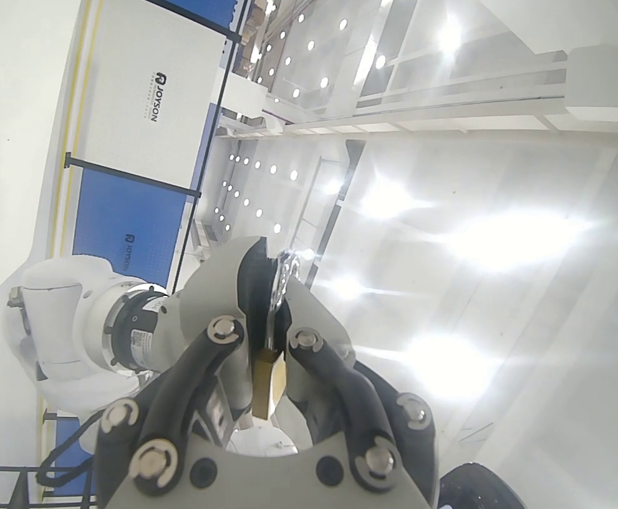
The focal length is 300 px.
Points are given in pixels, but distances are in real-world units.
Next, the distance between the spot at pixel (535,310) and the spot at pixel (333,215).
approximately 3.61 m
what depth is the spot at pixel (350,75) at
approximately 5.12 m
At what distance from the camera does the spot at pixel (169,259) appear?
approximately 3.08 m
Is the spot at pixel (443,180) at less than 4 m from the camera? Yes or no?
no
